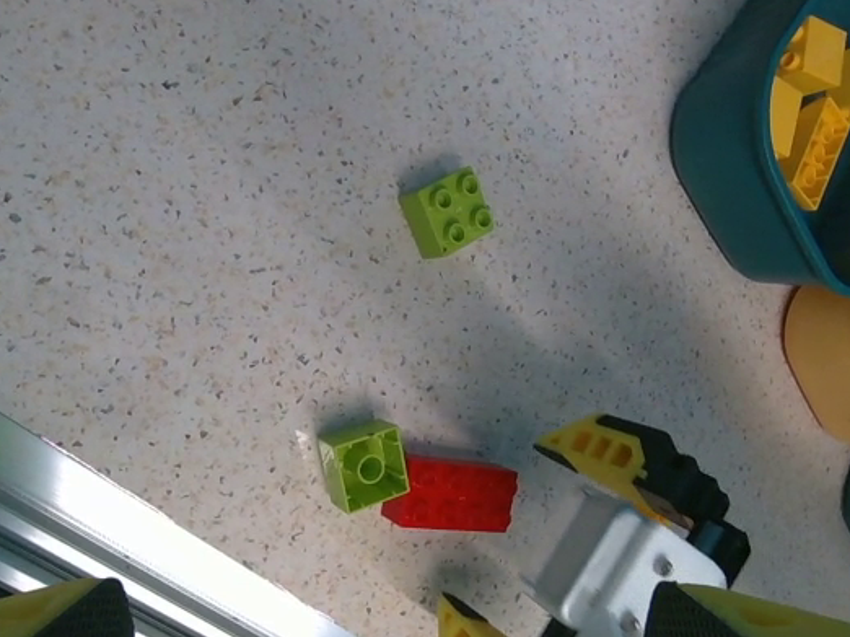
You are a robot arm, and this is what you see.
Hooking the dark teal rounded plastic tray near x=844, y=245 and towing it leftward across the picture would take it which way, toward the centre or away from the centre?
Toward the centre
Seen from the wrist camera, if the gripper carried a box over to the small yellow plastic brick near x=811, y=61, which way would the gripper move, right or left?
Right
